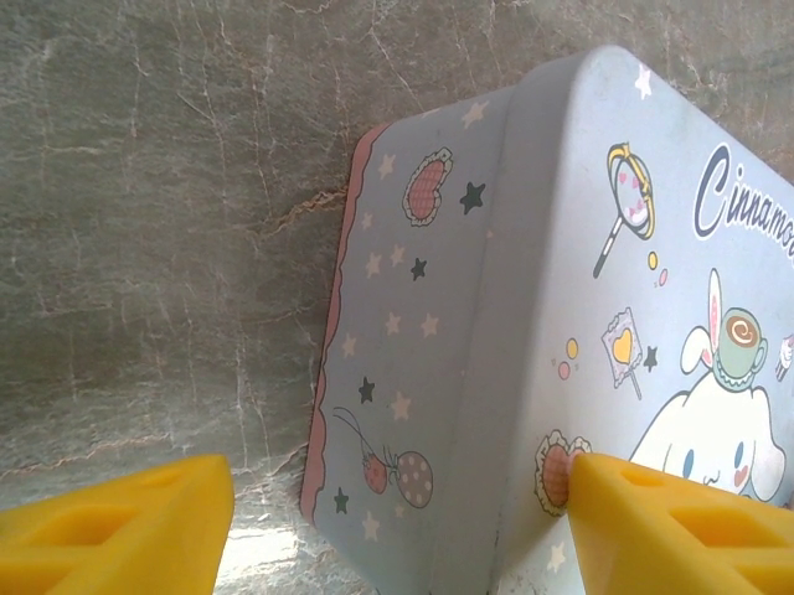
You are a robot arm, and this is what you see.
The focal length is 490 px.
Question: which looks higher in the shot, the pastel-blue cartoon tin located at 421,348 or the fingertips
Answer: the pastel-blue cartoon tin located at 421,348

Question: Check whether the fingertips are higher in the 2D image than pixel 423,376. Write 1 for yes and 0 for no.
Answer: 0

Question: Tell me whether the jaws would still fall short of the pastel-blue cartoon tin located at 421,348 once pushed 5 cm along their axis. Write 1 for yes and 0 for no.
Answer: 0

